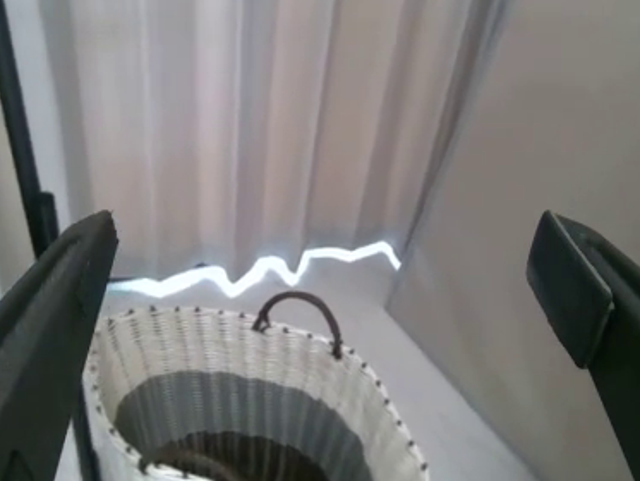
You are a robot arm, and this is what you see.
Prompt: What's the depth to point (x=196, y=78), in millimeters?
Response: I'd estimate 1313 mm.

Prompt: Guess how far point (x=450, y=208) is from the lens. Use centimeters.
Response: Estimated at 149.0 cm.

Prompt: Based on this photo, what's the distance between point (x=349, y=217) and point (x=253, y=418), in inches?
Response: 36.2 in

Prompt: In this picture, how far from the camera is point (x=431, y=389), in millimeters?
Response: Estimated at 1504 mm.

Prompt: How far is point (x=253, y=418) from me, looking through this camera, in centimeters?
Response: 104.6 cm from the camera.

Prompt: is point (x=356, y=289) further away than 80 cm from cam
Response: Yes.

